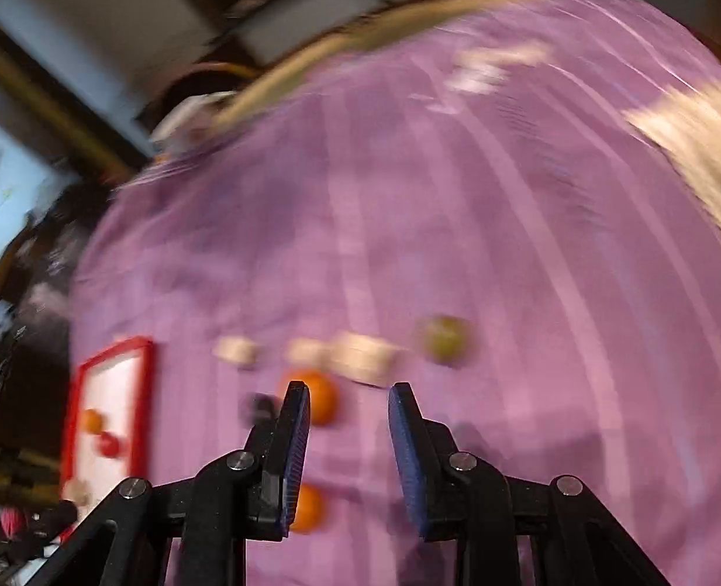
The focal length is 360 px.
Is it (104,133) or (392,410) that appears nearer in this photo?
(392,410)

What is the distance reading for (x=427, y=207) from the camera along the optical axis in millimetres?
268

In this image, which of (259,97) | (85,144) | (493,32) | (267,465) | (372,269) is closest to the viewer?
(267,465)

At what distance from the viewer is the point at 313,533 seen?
0.187 m

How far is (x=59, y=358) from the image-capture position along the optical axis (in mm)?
656

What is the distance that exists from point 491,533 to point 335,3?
1.658 meters

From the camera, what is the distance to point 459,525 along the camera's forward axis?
2.49 inches

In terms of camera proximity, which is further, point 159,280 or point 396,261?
point 159,280

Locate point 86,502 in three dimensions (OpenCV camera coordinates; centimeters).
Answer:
(-34.9, 26.9, 30.0)

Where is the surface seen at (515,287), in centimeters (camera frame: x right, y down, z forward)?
(9.4, -0.4, 20.4)

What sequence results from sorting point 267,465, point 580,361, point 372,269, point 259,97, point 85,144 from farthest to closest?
point 85,144, point 259,97, point 372,269, point 580,361, point 267,465

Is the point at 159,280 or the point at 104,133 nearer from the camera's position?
the point at 159,280

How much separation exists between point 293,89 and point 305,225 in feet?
1.196

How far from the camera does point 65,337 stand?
676mm

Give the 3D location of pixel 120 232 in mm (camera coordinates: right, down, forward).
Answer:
(-387, -100, 481)

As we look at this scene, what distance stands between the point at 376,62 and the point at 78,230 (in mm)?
639

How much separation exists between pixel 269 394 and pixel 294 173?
0.767ft

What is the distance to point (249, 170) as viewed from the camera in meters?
0.433

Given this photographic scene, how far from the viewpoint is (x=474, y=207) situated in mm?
244

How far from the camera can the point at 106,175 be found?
53.17 inches

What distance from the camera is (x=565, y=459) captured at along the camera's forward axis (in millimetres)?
148

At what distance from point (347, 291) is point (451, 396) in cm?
11.1

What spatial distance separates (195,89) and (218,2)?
1.553 ft
